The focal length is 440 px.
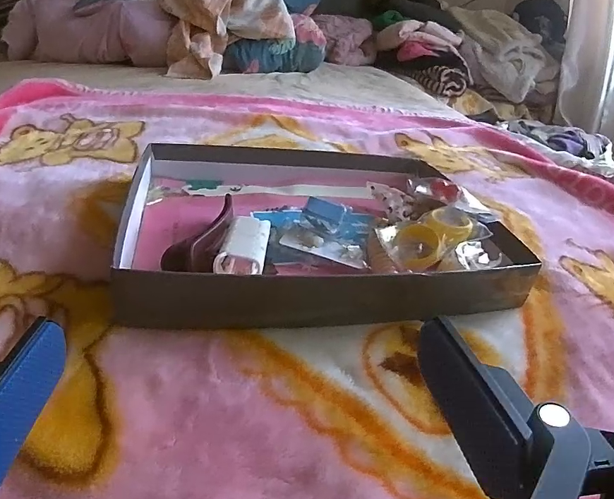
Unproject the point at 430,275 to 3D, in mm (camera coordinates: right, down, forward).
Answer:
(78, 17, 267)

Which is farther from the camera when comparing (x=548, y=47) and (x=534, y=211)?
(x=548, y=47)

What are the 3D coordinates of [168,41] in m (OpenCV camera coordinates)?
(-0.391, -0.603, 1.110)

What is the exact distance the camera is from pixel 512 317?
0.30 metres

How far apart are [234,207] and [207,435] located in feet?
0.79

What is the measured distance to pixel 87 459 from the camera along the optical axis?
156 mm

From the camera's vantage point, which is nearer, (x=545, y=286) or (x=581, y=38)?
(x=545, y=286)

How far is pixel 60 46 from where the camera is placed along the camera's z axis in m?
1.15

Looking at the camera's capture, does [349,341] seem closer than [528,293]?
Yes

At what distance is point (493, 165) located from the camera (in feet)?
2.13

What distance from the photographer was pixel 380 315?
27.3 centimetres

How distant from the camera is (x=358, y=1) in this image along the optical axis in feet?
6.18

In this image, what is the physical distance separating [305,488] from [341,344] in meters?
0.10

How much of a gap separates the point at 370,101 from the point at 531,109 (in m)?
1.09

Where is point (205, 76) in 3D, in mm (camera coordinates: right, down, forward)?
(-261, -457, 1063)

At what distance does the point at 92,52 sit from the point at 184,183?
105.0 centimetres

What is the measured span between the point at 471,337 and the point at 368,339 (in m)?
0.07

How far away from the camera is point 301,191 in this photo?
0.44m

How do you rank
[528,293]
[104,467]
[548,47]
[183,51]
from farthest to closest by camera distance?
1. [548,47]
2. [183,51]
3. [528,293]
4. [104,467]

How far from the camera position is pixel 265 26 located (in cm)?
114.7

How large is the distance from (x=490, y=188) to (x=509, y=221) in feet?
0.33

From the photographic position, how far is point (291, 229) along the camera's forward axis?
33.5cm

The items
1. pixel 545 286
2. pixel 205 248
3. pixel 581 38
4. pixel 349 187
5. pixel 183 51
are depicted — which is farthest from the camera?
pixel 581 38
